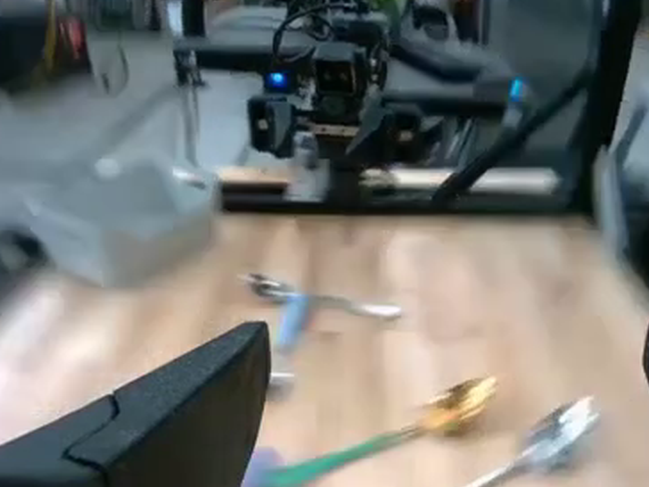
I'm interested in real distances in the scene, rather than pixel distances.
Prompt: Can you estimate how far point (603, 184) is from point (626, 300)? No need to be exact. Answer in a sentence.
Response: The straight-line distance between point (626, 300) and point (603, 184) is 21cm.

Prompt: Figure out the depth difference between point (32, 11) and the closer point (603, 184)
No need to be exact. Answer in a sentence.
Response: The depth of point (32, 11) exceeds that of point (603, 184) by 368cm.

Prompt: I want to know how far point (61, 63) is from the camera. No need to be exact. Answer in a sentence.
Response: Measured from the camera, point (61, 63) is 478cm away.

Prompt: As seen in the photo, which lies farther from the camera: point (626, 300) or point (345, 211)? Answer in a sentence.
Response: Of the two, point (626, 300) and point (345, 211), the farther is point (345, 211).

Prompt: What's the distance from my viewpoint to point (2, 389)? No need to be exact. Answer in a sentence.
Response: From where the picture was taken, point (2, 389) is about 56cm away.

